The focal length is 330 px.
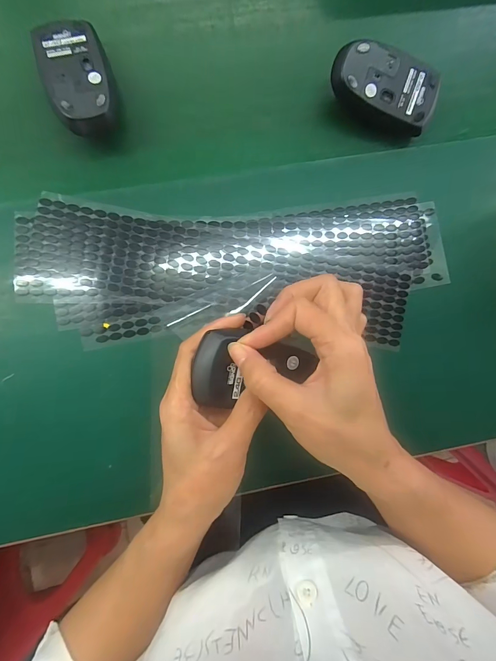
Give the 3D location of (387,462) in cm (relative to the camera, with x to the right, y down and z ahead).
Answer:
(8.3, 7.8, 19.7)

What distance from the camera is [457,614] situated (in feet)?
0.622

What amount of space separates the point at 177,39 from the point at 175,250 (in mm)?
207

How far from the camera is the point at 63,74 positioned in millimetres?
276

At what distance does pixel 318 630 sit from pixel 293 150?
1.240 feet

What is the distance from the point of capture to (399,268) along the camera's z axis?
32.2 centimetres

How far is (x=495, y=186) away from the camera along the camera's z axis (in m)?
0.334

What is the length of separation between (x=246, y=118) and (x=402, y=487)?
0.341 m

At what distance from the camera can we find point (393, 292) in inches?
12.67

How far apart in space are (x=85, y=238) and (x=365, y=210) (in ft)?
0.863

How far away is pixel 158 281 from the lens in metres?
0.307

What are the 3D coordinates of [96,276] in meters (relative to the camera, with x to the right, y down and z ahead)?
(-0.136, -0.049, 0.301)

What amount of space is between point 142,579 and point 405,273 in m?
0.330

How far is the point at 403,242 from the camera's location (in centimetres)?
32.5

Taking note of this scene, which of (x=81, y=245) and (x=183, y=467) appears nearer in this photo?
(x=183, y=467)

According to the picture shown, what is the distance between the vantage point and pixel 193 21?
324 mm

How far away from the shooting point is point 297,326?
0.663 feet

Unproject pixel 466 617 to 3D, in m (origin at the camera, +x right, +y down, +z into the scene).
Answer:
(0.124, 0.162, 0.188)

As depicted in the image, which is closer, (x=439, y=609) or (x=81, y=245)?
(x=439, y=609)

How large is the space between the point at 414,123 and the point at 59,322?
1.226 feet
